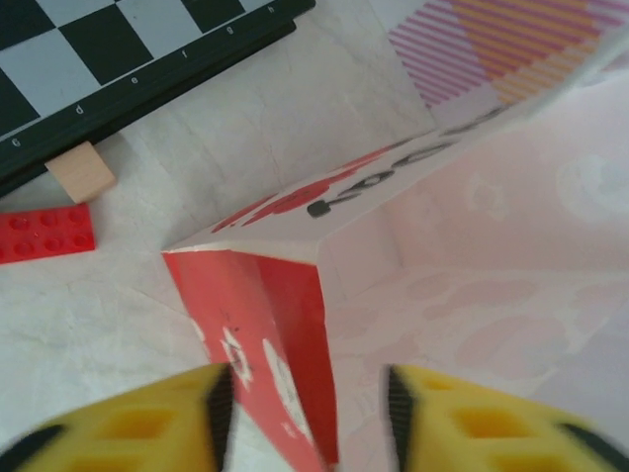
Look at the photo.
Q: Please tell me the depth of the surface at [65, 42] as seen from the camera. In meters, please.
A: around 0.234 m
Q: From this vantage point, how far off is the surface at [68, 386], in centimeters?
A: around 26.6 cm
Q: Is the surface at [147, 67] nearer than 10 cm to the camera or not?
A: no
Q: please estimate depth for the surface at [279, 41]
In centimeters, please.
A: around 34.2 cm
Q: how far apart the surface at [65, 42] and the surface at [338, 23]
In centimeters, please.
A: around 23.8 cm
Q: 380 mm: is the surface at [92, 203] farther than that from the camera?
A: no
